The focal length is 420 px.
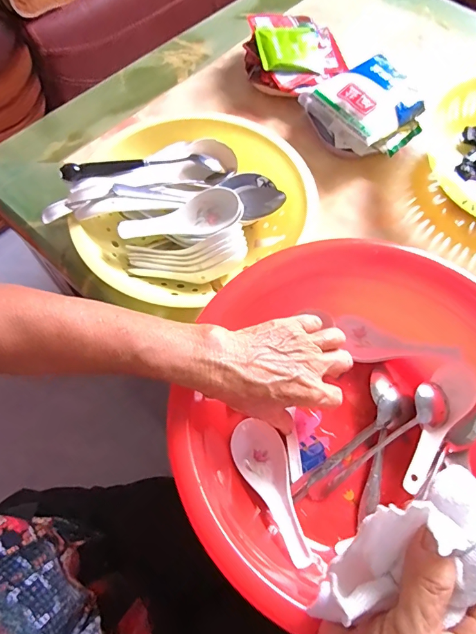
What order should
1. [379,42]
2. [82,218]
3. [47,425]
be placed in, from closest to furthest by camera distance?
[82,218] → [379,42] → [47,425]

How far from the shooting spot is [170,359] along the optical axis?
0.939 ft

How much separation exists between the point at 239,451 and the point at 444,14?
31.04 inches

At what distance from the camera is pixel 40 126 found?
1.870 ft

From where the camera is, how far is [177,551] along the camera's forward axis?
46.3 cm

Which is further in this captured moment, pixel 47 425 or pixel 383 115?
pixel 47 425

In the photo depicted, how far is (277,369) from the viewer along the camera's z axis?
0.31m

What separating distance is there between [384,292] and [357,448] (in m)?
0.15

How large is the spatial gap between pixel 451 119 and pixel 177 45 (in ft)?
1.39

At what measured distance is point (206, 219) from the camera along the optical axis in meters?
0.45

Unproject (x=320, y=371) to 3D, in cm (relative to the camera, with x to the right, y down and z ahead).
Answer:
(6.4, 4.3, 32.7)

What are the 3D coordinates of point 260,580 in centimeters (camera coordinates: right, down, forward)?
(1.5, 17.4, 27.5)

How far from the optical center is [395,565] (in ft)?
0.72

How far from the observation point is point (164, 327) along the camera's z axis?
29.6 centimetres

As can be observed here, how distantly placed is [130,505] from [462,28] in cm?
88.0

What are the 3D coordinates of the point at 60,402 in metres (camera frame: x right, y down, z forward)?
(-0.368, 0.177, 0.864)

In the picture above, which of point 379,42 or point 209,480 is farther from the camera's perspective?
point 379,42

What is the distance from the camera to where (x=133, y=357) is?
281mm

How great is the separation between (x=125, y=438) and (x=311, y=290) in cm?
60.4

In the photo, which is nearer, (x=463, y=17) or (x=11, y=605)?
(x=11, y=605)

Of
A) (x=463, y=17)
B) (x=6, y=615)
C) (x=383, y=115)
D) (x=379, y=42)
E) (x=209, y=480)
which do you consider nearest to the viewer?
(x=6, y=615)

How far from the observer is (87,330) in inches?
10.84

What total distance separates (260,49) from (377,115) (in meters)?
0.20
